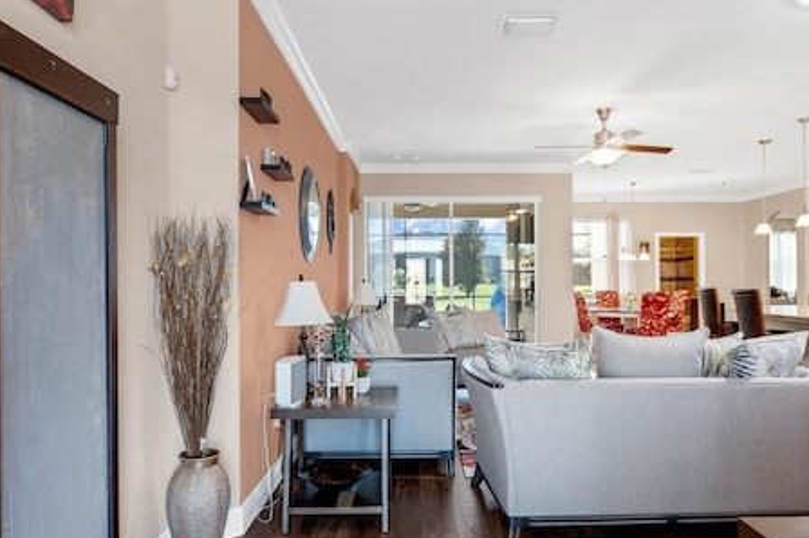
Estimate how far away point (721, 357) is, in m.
3.289
